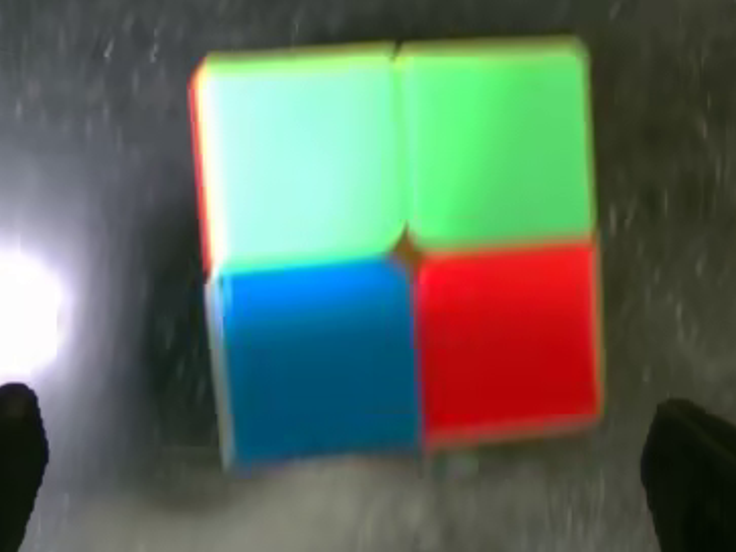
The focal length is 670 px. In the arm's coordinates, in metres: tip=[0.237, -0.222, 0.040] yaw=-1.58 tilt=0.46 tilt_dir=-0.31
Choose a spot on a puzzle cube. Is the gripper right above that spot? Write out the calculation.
Puzzle cube: pixel (398, 244)
Spot straight below the gripper: (347, 405)
Error right in the image ≈ 0.004 m
Error up in the image ≈ 0.027 m
Image right, in the arm's axes = (cos(yaw), sin(yaw)) = (cos(-1.58), sin(-1.58)) = (-0.009, -1.000)
Image up, in the arm's axes = (-sin(yaw), cos(yaw)) = (1.000, -0.009)
Move = error right × image right + error up × image up = 0.004 × (-0.009, -1.000) + 0.027 × (1.000, -0.009) = (0.027, -0.004) m
New position = tip + move = (0.237, -0.222) + (0.027, -0.004) = (0.264, -0.226) m
Distance to move = √(0.027² + (-0.004)²) = 0.027 m
Lined up (within 0.02 m)? 0.027 ≥ 0.02, so no
